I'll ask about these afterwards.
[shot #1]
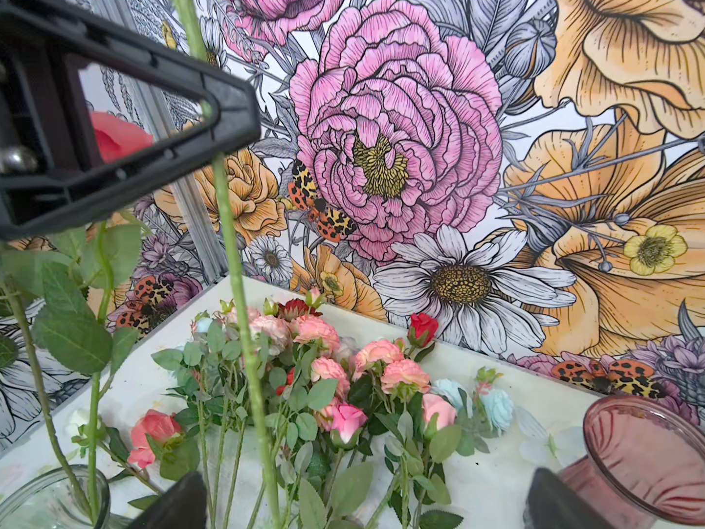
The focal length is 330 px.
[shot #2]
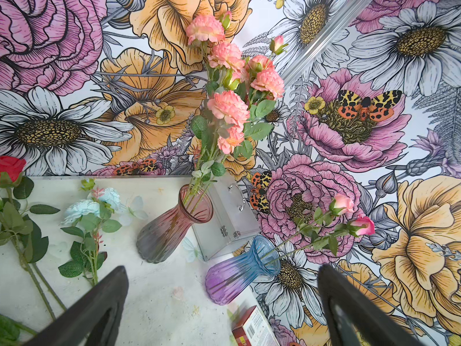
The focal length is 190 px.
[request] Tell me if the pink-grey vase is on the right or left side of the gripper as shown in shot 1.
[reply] right
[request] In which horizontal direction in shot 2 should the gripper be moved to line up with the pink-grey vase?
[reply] left
